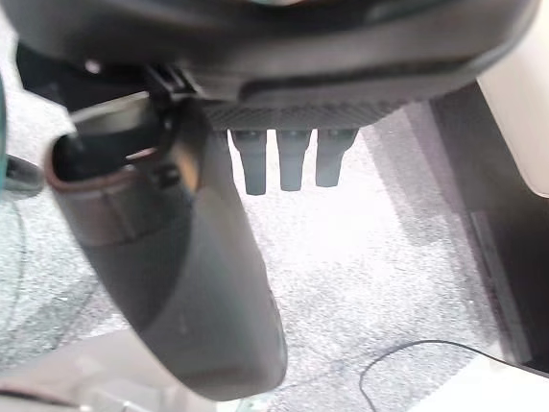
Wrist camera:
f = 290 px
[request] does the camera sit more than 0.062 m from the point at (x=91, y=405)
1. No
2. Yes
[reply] 2
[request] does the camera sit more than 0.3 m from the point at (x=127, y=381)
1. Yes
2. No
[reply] 2
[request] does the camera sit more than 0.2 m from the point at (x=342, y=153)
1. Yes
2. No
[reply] 2
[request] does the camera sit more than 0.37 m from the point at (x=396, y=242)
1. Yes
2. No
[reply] 1
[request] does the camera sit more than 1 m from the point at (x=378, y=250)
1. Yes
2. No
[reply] 2
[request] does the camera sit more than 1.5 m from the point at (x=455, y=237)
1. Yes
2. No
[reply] 2
